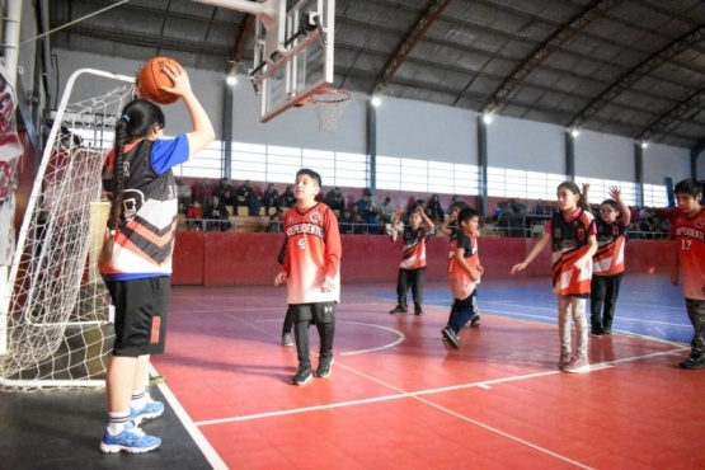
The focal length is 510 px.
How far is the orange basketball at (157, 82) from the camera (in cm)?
306.8
